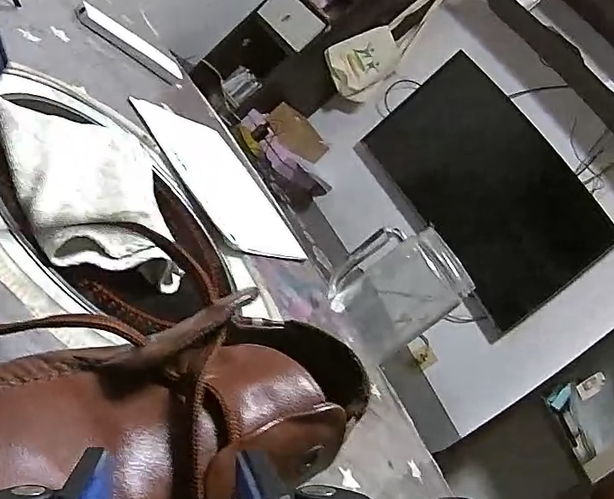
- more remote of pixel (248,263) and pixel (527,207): pixel (527,207)
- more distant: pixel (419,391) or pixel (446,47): pixel (446,47)
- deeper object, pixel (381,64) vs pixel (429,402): pixel (381,64)
